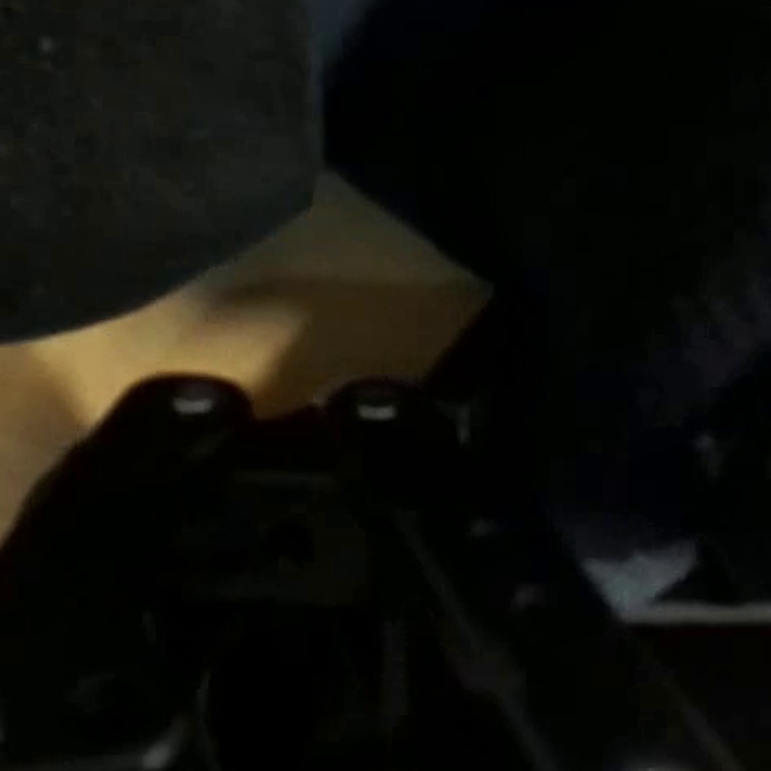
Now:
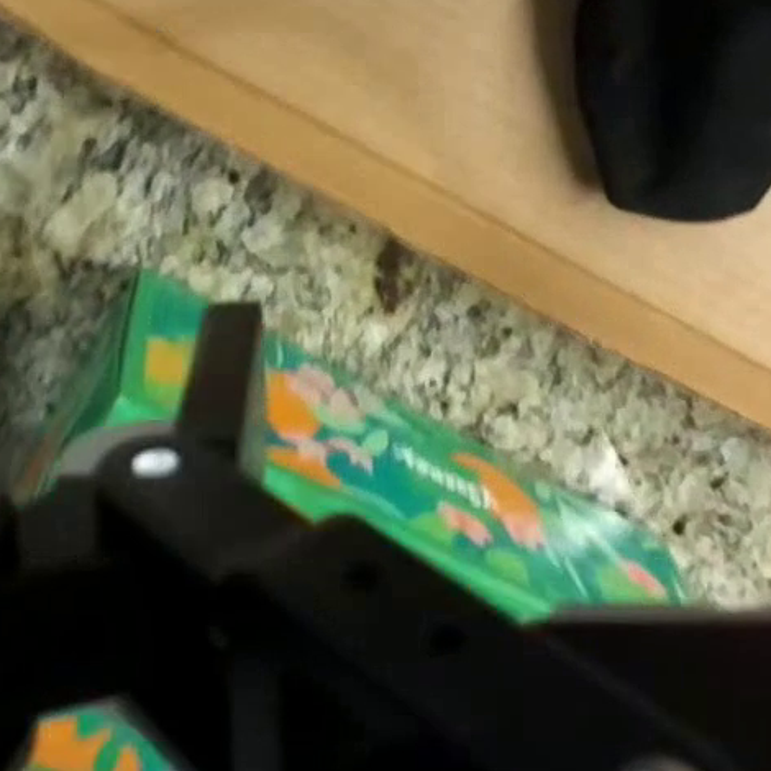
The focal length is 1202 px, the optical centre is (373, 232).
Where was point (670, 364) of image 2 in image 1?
out of view
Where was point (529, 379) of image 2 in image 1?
out of view
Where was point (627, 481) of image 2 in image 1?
out of view
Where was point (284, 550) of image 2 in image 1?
on the gripper
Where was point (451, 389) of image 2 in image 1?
out of view
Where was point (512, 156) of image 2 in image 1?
hidden
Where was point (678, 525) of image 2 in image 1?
out of view
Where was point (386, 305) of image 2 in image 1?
out of view
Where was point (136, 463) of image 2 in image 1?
on the gripper
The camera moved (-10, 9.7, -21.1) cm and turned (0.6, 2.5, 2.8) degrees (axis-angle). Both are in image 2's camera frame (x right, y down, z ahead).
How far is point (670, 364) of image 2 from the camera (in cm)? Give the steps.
Match in image 1: out of view, so can't triangulate
Estimated depth ~ 41.0 cm
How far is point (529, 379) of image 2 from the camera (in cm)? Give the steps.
Match in image 1: out of view, so can't triangulate
Estimated depth ~ 43.5 cm
